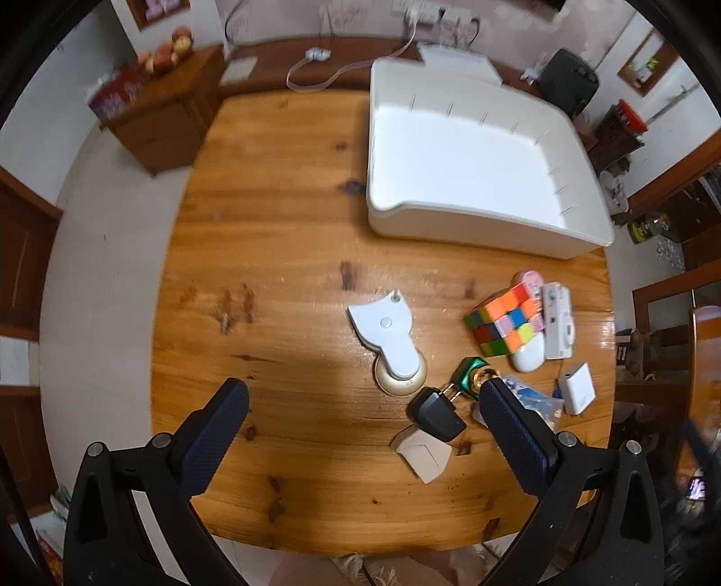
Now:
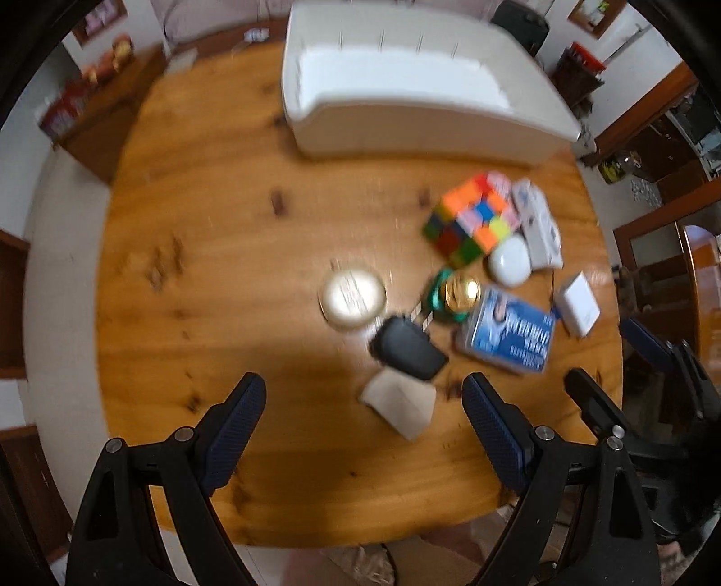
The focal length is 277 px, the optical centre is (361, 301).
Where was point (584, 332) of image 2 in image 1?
[578, 411]
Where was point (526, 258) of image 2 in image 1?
[542, 350]
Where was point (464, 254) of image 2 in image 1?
[494, 348]
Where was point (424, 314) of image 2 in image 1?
[454, 389]
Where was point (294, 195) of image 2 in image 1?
[362, 270]
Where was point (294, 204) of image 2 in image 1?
[360, 279]
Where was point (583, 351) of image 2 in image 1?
[575, 425]
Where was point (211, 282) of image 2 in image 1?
[280, 336]
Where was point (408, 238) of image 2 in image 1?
[451, 323]
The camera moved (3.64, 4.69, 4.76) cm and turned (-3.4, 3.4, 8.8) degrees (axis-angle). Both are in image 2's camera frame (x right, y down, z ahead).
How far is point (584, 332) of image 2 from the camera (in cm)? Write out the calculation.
Match in image 1: (578, 411)
Lens distortion: too large to triangulate
Depth by eye ≈ 20.8 cm
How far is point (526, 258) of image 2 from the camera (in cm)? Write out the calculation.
Match in image 1: (542, 350)
Lens distortion: too large to triangulate
Depth by eye ≈ 21.5 cm
